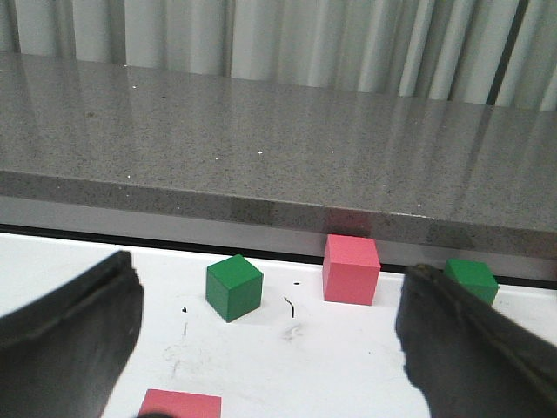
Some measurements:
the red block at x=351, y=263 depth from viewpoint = 0.51 m.
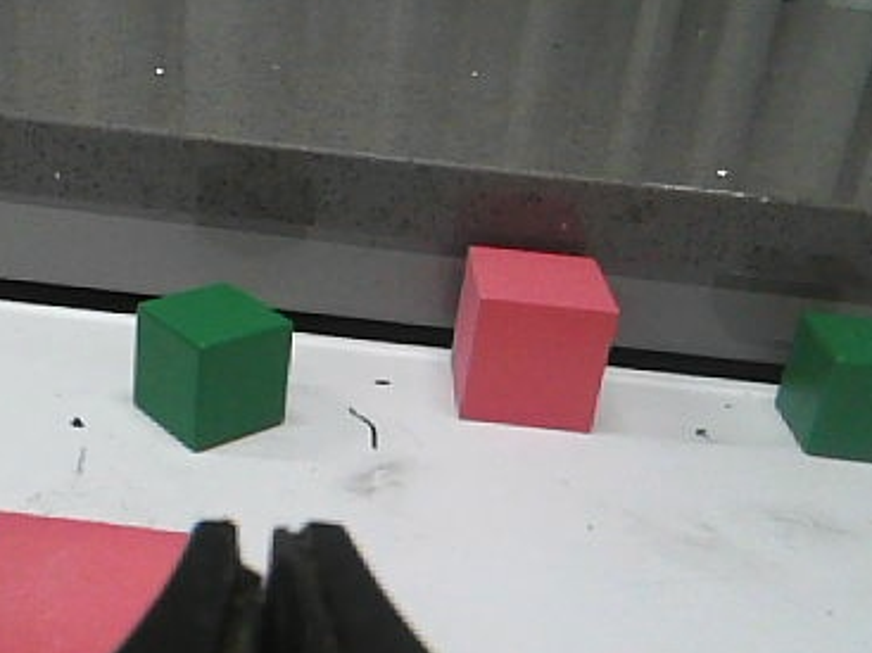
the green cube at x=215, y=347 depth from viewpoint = 0.46 m.
